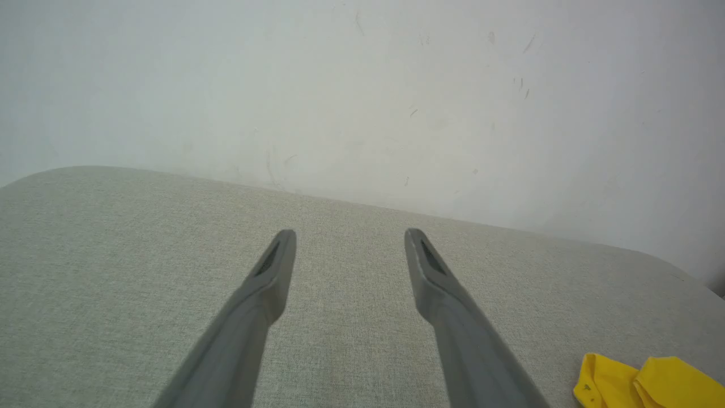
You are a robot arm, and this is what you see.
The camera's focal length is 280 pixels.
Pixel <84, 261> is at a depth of 0.225m.
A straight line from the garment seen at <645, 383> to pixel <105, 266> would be 0.430m long.
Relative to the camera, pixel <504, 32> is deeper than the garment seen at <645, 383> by 0.226m.
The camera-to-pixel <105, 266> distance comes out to 0.224m.
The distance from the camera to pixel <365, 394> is 0.182m.
